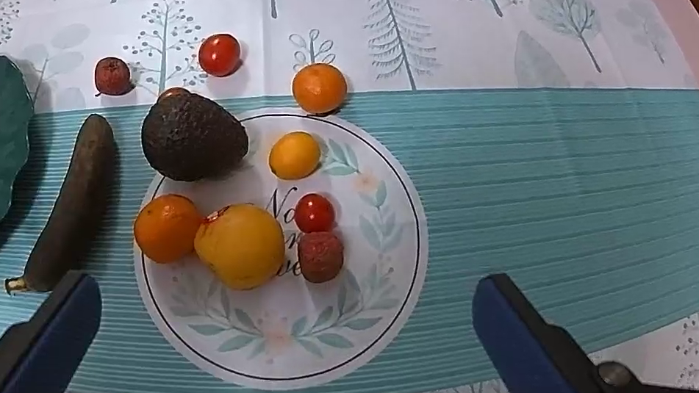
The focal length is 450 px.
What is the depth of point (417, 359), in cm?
25.3
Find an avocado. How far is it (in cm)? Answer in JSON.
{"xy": [192, 139], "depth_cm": 28.0}
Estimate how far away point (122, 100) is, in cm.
35.4
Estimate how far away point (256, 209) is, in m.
0.26
